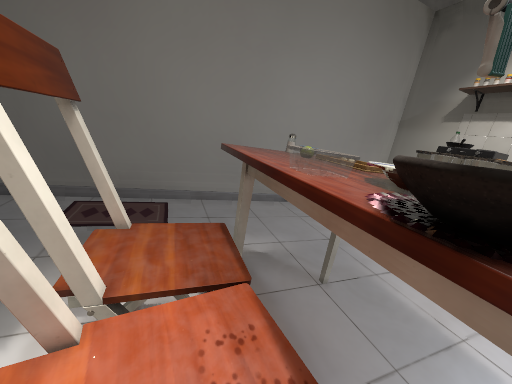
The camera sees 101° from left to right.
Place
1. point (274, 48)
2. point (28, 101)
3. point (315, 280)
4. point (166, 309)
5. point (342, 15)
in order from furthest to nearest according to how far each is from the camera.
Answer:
point (342, 15) → point (274, 48) → point (28, 101) → point (315, 280) → point (166, 309)

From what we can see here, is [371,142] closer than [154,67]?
No

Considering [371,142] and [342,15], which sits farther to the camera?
[371,142]

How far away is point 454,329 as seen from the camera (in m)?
1.10

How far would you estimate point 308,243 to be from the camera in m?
1.78

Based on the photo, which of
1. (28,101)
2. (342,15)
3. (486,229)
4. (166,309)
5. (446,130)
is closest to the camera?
(486,229)

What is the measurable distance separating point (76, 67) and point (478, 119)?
397.2 centimetres

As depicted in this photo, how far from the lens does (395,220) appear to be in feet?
0.73

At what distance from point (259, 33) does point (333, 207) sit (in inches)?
95.05

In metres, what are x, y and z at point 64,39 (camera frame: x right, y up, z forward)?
(-1.468, 1.169, 1.624)

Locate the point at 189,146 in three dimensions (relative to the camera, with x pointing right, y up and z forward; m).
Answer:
(-0.687, 0.470, 2.189)

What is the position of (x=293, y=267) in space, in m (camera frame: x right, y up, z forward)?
(0.250, -0.503, 1.411)

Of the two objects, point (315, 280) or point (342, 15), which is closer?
point (315, 280)

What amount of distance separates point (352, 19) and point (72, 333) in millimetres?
3318

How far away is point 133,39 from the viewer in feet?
5.81

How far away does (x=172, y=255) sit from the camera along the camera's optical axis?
1.959ft

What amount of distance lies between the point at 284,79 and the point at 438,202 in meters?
2.48

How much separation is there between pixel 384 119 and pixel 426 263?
349.0cm

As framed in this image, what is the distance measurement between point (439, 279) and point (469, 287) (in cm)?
11.6

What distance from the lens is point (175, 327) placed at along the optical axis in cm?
39.2

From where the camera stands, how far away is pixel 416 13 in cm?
269.2

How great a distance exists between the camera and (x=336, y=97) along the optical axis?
104.00 inches

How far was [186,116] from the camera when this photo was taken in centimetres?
209.3
